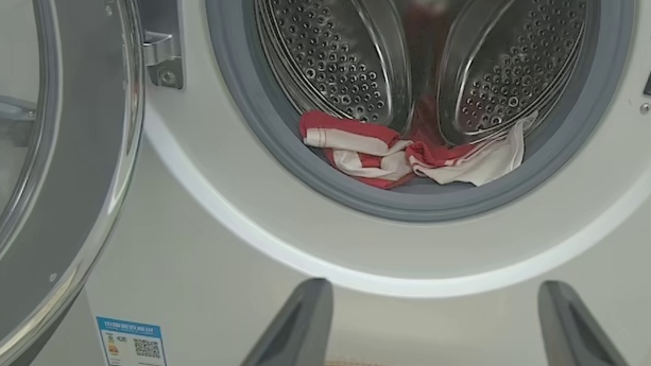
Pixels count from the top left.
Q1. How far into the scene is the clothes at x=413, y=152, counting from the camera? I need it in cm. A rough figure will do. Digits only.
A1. 49

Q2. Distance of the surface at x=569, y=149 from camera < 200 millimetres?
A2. no

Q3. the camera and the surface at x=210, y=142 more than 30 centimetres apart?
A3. yes

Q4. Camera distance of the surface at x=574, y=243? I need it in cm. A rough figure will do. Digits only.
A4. 47

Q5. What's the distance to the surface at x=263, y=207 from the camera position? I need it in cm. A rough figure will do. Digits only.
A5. 53

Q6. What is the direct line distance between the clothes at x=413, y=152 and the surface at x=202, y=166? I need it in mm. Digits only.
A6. 196

